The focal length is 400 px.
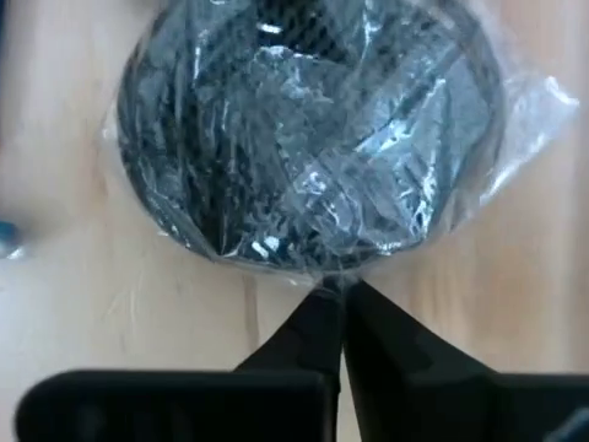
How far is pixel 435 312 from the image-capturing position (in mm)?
117

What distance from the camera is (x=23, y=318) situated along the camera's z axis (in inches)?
5.20

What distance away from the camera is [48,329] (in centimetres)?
13.2

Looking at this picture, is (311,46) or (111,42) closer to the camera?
(311,46)

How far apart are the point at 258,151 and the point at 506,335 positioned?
8.9 cm

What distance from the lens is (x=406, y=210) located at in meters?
0.097

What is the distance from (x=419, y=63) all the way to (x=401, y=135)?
1.7 cm

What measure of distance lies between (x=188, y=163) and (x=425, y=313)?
80mm

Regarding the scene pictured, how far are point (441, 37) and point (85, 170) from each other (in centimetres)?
10.7

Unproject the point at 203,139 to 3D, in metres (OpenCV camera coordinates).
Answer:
(-0.023, -0.020, 0.100)

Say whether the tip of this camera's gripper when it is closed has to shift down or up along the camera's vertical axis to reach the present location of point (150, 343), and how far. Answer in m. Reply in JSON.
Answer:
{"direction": "down", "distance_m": 0.020}

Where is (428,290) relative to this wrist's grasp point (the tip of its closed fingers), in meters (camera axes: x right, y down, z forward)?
(0.027, 0.002, 0.008)

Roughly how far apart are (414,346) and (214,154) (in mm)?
65

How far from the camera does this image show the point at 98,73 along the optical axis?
0.120m

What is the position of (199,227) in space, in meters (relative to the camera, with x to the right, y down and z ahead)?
(-0.024, 0.002, 0.103)

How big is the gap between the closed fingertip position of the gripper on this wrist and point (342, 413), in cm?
4.4

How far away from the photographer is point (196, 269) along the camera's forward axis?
4.87 inches

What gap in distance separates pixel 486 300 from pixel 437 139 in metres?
0.052

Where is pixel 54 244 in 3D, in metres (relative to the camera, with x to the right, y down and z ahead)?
(-0.076, 0.008, 0.128)

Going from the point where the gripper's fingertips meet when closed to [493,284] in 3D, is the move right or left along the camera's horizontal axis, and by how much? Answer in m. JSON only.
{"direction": "right", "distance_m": 0.045}

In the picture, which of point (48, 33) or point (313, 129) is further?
point (48, 33)

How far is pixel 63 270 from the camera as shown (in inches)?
5.06

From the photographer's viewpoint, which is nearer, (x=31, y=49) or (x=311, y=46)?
(x=311, y=46)

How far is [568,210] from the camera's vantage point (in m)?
0.110

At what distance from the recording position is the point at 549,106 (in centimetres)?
10.7
